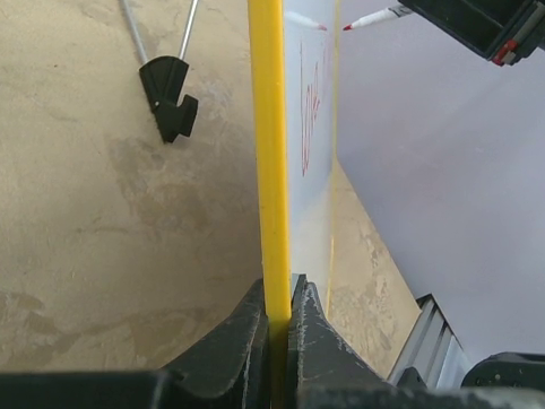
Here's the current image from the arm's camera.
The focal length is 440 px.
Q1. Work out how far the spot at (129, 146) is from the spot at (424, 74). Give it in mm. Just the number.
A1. 434

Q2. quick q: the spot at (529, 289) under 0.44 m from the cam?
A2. No

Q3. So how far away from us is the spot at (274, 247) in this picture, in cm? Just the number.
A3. 10.2

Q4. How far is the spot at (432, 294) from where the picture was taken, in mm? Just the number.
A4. 648

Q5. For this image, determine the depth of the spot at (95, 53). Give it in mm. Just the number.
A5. 347

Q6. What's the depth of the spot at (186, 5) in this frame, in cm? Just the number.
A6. 50.0

